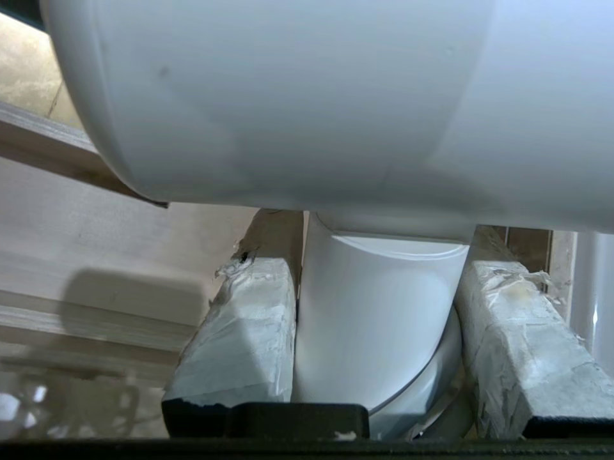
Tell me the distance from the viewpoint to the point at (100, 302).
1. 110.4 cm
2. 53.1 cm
2.
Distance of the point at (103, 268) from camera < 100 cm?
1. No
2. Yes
2.
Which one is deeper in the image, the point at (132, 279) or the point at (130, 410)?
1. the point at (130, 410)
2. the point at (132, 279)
1.
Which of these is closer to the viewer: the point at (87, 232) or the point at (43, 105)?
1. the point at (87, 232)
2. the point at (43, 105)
1.
